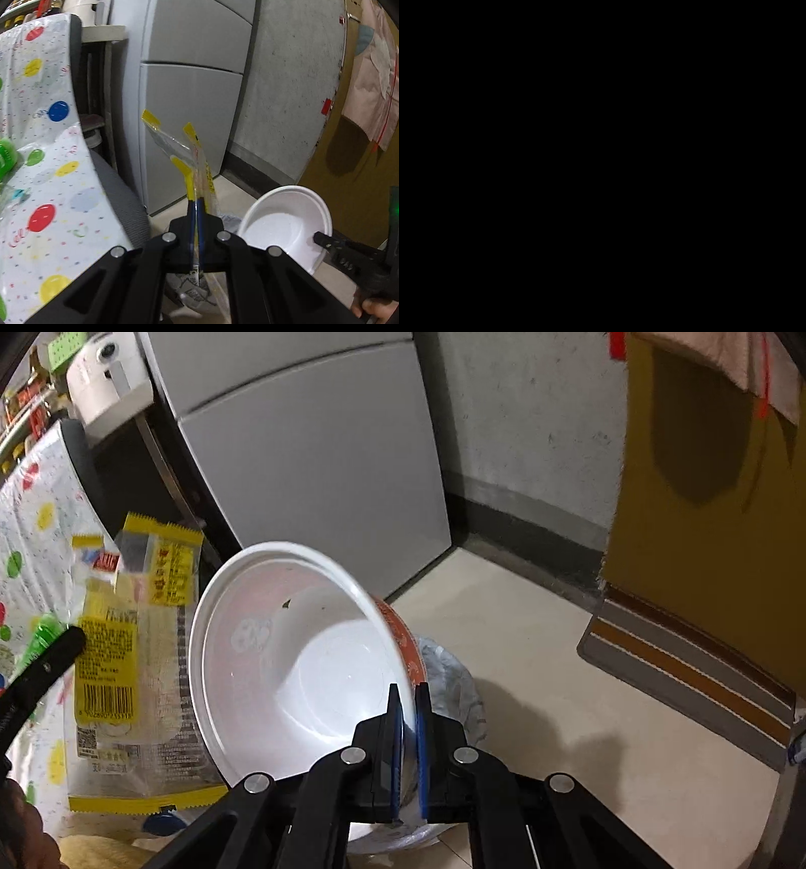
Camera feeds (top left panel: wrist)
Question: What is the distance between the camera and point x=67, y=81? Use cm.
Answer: It's 23.5 cm away.

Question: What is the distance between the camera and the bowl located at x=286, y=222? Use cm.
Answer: It's 20.7 cm away.

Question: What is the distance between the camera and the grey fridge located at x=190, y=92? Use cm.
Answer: It's 50.1 cm away.

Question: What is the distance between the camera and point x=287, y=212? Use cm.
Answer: It's 20.5 cm away.

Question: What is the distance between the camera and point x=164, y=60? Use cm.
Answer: It's 37.2 cm away.

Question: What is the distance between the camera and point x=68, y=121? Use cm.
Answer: It's 26.5 cm away.

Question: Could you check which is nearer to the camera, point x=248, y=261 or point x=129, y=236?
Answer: That would be point x=248, y=261.

